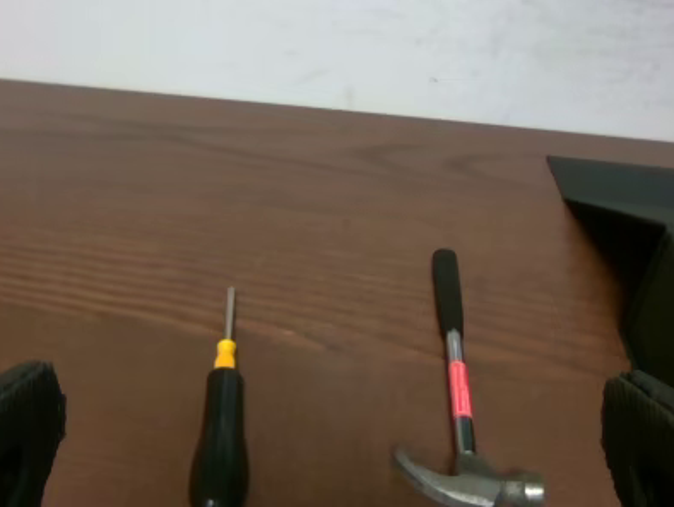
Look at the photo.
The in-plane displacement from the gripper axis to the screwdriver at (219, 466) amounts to 5 cm left and 14 cm down.
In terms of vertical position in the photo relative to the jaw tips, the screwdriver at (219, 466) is further down.
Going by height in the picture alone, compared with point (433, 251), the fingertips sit lower.
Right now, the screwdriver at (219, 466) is 18 cm from the gripper tips.
